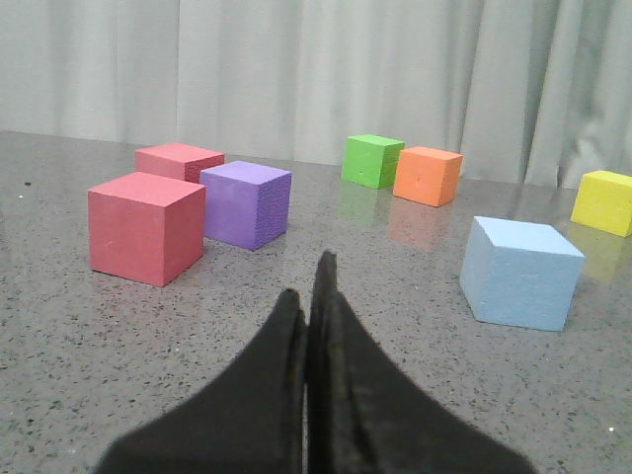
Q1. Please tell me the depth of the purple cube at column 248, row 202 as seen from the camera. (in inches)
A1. roughly 16.0 in

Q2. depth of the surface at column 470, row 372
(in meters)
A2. roughly 0.284 m

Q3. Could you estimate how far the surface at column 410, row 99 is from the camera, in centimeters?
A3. roughly 73.6 cm

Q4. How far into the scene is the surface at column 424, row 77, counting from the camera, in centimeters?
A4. roughly 72.5 cm

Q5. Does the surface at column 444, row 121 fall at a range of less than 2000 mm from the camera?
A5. yes

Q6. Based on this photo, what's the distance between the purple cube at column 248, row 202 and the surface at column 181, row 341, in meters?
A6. roughly 0.149 m

